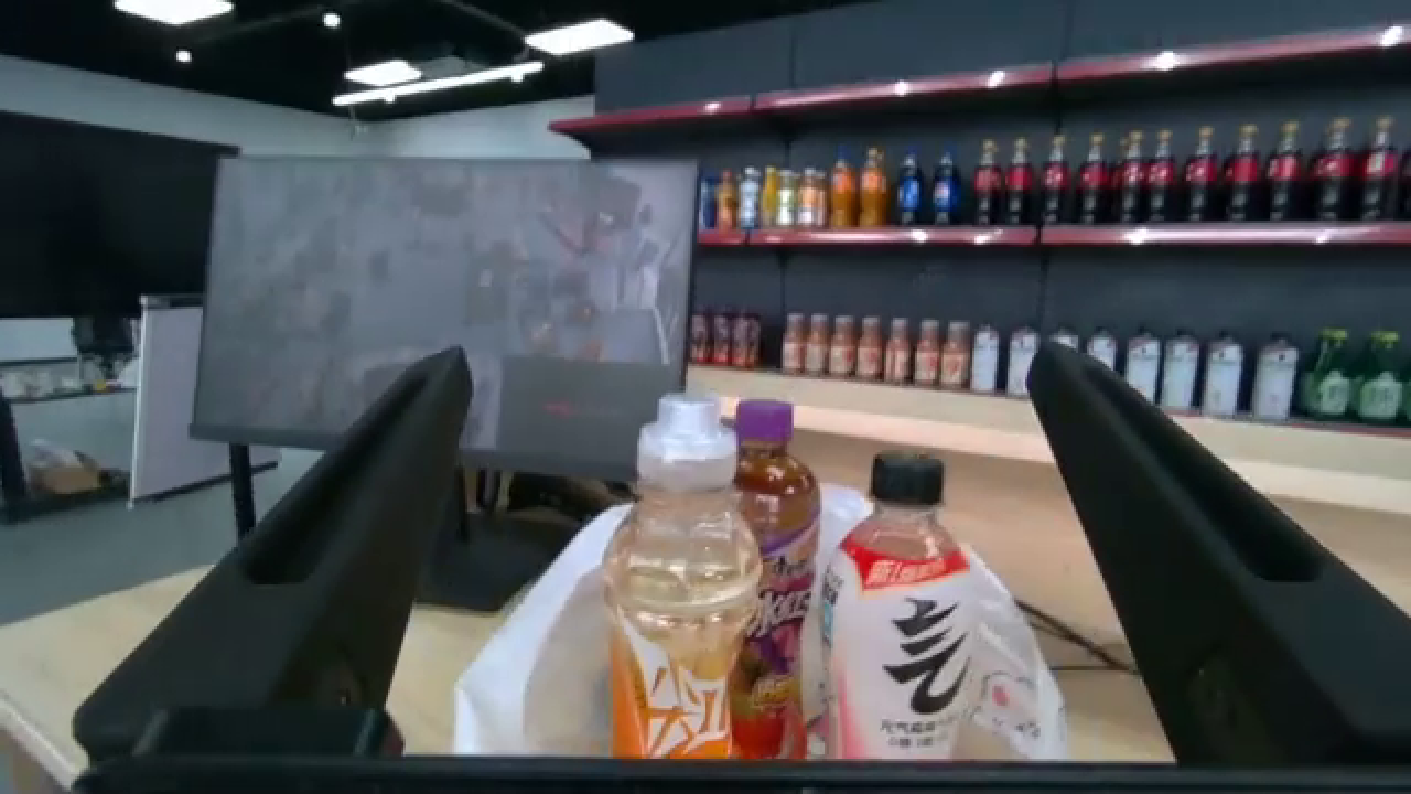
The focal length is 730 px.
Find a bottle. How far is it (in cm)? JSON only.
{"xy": [684, 550], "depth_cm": 29.3}
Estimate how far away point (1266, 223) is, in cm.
163.2
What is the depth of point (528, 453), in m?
0.664
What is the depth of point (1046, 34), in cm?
181.1
